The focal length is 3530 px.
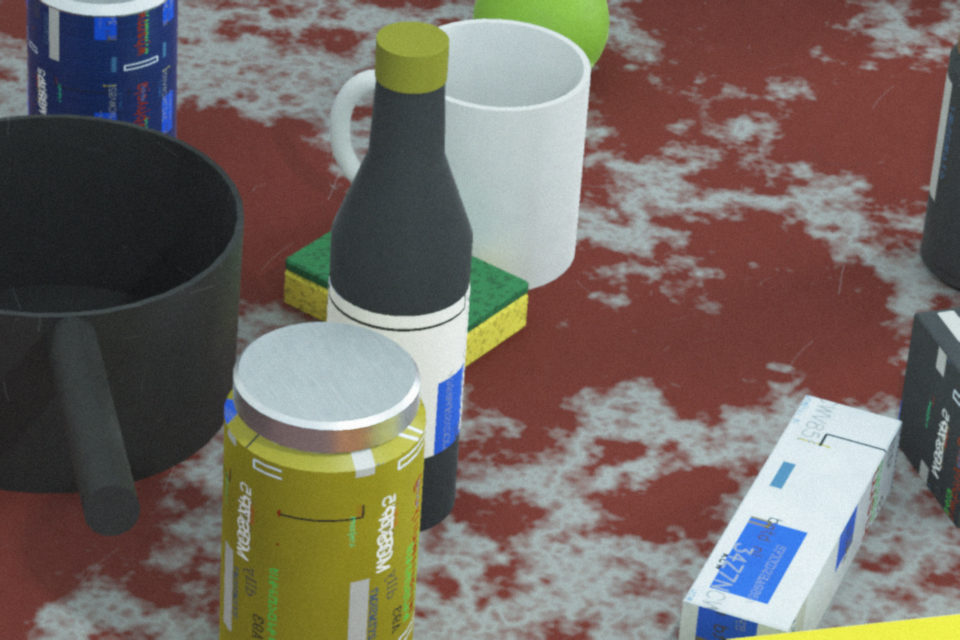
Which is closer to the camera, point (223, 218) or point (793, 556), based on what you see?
point (793, 556)

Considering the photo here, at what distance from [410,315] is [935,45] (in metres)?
0.562

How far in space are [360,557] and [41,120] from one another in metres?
0.344

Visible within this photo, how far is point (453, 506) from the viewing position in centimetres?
156.1

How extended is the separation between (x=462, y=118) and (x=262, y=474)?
13.05 inches

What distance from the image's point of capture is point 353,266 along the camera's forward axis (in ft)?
4.830

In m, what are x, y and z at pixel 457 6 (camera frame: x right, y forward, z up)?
(-0.012, 1.946, 0.173)

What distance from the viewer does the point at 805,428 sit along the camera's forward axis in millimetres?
1563

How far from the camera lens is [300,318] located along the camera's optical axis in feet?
5.508

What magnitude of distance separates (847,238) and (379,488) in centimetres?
46.3

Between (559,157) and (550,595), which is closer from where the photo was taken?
(550,595)

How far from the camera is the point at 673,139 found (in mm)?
1839

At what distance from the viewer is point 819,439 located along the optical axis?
5.106 ft

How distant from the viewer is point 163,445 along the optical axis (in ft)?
5.123

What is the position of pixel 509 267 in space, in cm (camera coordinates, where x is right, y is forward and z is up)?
(1.4, 170.0, 2.5)

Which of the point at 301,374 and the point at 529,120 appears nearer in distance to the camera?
the point at 301,374

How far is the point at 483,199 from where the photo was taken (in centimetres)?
167.7
